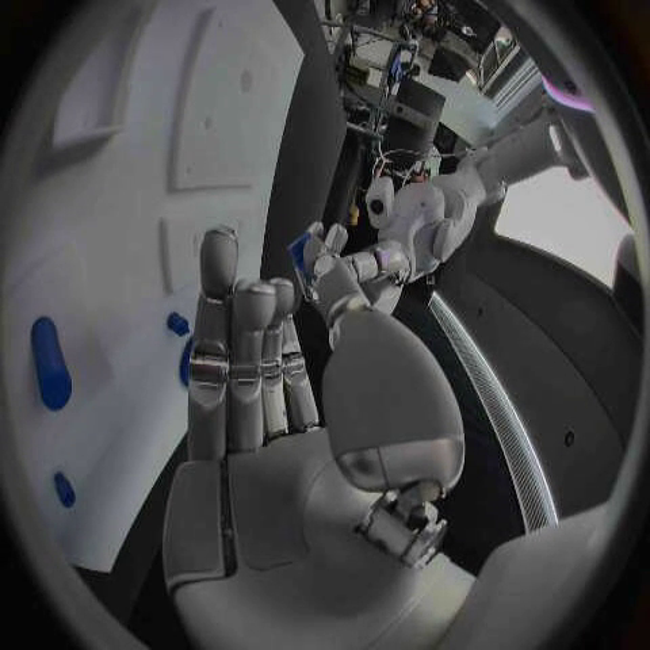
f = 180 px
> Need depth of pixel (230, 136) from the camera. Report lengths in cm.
Approximately 11.2 cm.
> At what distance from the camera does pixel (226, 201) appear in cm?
Approximately 14.9 cm.
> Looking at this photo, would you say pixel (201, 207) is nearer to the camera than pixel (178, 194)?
Nope.
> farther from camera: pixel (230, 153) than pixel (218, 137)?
Yep.
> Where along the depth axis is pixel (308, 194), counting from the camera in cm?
Approximately 39.1 cm.
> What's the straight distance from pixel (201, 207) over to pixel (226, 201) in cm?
Approximately 3.5 cm.
